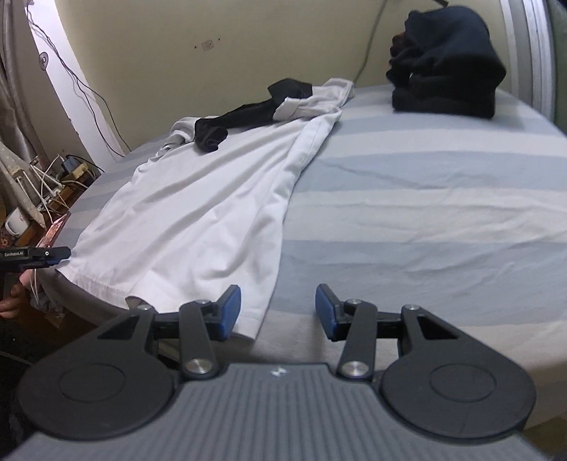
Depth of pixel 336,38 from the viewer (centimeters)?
44.4 centimeters.
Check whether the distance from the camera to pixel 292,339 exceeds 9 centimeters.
Yes.
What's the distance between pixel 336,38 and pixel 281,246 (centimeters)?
50.3 centimeters.
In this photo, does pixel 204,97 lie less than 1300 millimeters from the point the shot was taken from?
Yes.
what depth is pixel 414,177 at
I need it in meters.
0.210 meters.
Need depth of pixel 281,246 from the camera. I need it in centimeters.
20.3 centimeters.
